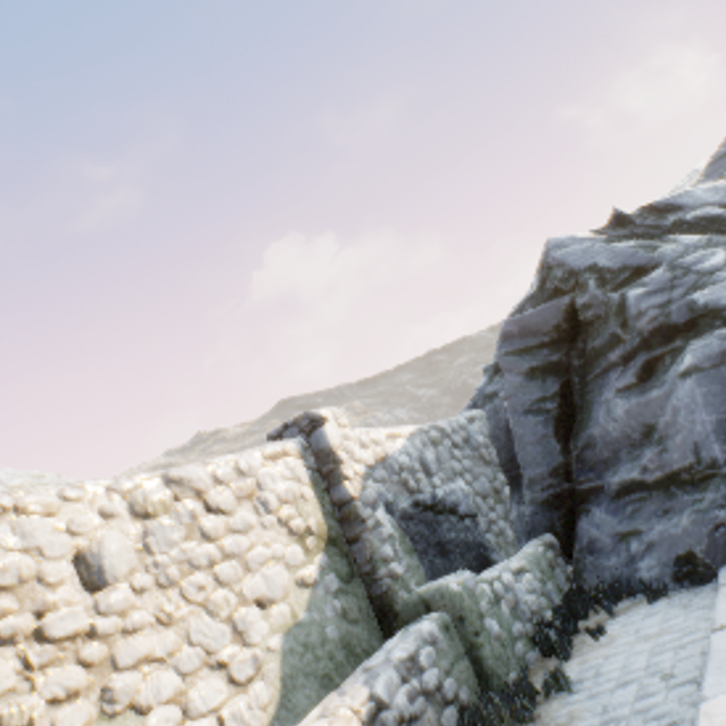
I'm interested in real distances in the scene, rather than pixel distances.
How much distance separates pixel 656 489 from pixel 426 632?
399 cm

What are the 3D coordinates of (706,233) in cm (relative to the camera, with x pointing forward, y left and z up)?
(1098, -465, 176)

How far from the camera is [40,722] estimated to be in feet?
16.3

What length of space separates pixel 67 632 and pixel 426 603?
138 inches

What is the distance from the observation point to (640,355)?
33.4 ft

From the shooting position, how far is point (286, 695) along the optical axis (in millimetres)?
6851

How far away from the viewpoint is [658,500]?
32.4 feet

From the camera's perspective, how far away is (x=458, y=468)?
1224 centimetres

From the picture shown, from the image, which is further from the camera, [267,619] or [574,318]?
[574,318]

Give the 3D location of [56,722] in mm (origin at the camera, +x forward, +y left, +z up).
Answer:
(5065, 1678, -1967)

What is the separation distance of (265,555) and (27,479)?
1034 centimetres

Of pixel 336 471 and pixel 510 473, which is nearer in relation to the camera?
pixel 336 471

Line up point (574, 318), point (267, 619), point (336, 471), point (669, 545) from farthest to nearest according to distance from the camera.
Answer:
point (574, 318) > point (669, 545) > point (336, 471) > point (267, 619)

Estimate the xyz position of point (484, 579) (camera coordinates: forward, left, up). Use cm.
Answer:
(899, -130, -222)

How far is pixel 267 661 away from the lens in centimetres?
684

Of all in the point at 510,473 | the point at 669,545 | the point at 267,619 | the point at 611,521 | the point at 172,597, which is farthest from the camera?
the point at 510,473

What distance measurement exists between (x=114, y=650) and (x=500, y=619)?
4.36 meters

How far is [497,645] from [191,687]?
3159 millimetres

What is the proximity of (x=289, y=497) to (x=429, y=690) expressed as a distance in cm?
213

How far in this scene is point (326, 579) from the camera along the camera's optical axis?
8.02m

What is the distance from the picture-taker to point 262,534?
7492mm

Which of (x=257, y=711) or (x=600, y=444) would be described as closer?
(x=257, y=711)

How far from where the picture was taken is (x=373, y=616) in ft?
27.7
